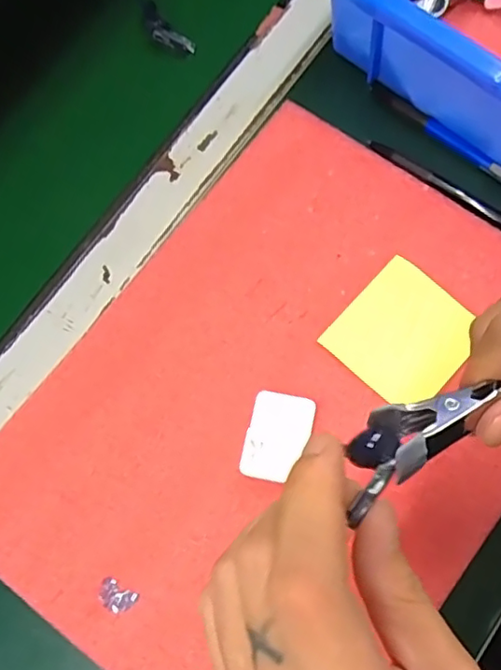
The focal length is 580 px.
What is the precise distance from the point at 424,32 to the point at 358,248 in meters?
0.12

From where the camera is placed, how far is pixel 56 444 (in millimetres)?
351

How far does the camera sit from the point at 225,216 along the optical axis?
0.39 meters

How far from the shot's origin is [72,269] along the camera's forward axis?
401mm

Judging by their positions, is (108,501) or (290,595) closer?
(290,595)

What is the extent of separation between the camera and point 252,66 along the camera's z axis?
1.413 feet

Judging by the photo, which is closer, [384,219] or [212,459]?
[212,459]

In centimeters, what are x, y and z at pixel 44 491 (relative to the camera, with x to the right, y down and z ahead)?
(-12.1, 9.3, 34.3)

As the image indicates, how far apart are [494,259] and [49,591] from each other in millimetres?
331

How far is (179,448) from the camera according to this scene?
0.34 metres

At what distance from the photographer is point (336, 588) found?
0.13 metres

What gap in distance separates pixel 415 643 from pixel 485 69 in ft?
0.97

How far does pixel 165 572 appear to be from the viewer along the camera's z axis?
1.056ft

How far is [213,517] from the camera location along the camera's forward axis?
328 millimetres

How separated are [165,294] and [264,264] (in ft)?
0.21

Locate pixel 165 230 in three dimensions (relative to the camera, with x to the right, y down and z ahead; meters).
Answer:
(-0.056, -0.068, 0.403)

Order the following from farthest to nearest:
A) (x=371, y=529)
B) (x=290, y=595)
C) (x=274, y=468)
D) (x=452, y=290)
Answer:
(x=452, y=290), (x=274, y=468), (x=371, y=529), (x=290, y=595)

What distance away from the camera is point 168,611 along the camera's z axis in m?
0.32

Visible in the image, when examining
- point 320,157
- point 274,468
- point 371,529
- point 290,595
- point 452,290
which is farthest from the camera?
point 320,157

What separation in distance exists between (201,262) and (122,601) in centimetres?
20.9

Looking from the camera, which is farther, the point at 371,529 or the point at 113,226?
the point at 113,226

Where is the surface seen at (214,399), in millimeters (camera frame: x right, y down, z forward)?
(-22, 40, 351)

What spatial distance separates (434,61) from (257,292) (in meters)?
0.17
